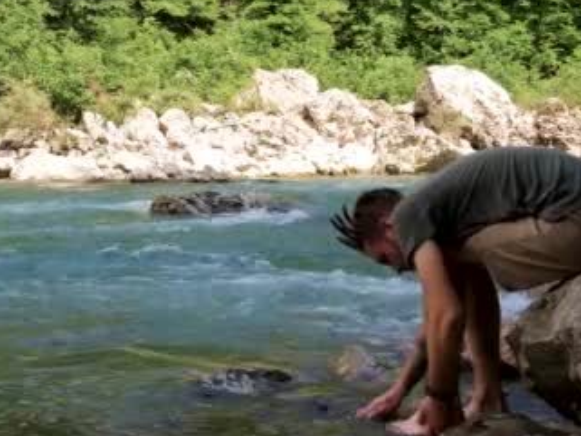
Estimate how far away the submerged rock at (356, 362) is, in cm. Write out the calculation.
Edges: (333, 367), (385, 367)
Actual size ~ 29.4 cm
Size in the image = 385 - 333 = 52 px
Focal length ~ 1040 px
Distance from the camera = focal length * actual size / size in the image = 1040 * 29.4 / 52 = 588.0 cm
